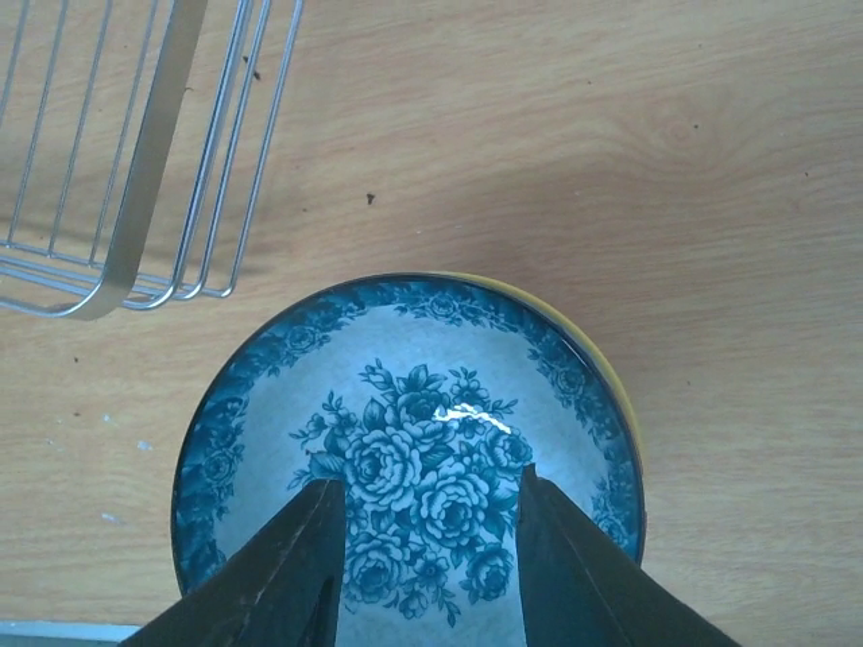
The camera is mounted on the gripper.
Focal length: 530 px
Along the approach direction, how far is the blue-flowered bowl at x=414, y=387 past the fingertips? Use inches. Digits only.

3.0

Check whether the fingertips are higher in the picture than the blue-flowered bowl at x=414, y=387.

no

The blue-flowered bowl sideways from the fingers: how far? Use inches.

left 0.2

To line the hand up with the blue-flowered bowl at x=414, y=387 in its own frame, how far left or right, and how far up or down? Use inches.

left 0.2 / down 0.9

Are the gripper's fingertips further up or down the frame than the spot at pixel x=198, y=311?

down

